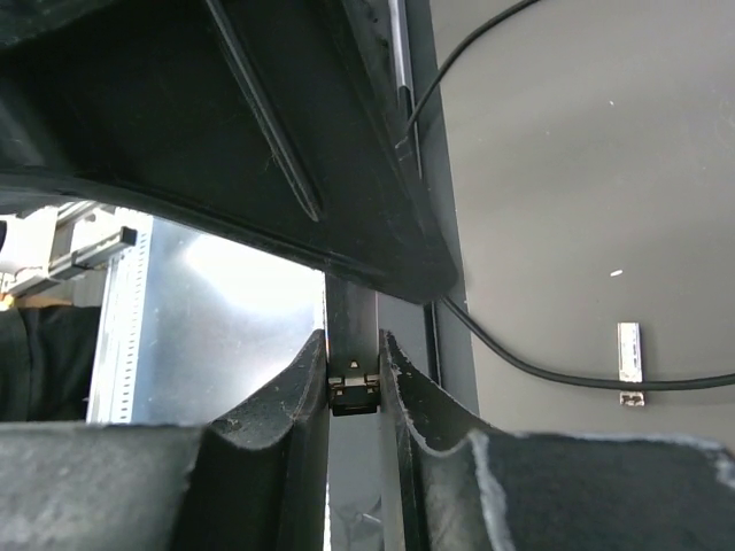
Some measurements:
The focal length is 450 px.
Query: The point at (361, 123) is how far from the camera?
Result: 88 mm
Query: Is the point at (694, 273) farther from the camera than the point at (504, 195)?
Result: No
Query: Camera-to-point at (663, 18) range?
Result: 351 mm
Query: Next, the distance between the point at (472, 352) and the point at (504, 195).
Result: 140 mm
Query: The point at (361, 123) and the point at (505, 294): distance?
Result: 311 mm
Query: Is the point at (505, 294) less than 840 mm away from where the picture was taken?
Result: Yes
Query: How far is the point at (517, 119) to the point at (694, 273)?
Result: 194 mm
